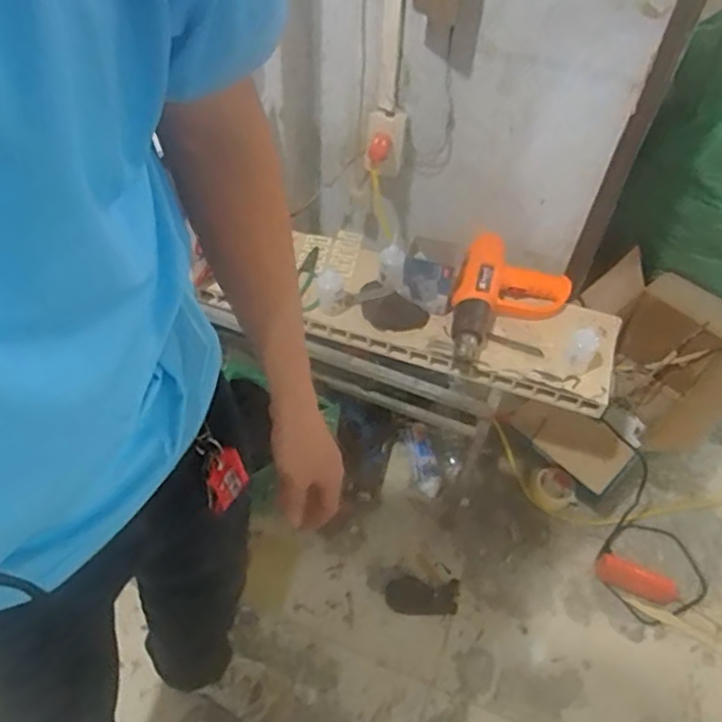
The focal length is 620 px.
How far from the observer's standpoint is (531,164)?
42.94 inches

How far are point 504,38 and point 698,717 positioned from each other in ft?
4.143

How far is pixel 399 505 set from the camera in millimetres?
1435

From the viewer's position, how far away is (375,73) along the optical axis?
1.043 metres

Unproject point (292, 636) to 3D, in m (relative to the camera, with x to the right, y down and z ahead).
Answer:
(-0.140, 0.562, 1.261)

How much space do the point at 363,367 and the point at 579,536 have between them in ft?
2.250

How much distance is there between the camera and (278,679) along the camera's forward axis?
1.195 m

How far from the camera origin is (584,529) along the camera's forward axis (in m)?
1.399

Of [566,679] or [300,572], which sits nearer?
[566,679]

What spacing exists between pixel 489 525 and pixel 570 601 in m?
0.225

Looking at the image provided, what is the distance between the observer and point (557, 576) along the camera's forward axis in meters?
1.344

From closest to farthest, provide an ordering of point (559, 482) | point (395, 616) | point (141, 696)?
point (141, 696) → point (395, 616) → point (559, 482)

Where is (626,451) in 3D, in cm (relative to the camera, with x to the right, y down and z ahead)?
(54.5, 18.5, 126.6)

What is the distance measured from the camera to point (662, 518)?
4.640ft

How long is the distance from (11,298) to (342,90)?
3.134ft

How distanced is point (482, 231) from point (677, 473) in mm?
794

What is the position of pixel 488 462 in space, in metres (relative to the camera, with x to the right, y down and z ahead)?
(0.307, 0.245, 1.489)

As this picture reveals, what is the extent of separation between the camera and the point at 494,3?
0.939 meters

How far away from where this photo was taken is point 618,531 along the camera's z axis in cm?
139.7

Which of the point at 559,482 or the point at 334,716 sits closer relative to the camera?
the point at 334,716

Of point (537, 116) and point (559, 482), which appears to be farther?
point (559, 482)

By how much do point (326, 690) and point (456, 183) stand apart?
1.013m

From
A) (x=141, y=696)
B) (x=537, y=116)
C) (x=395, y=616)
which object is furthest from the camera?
(x=395, y=616)
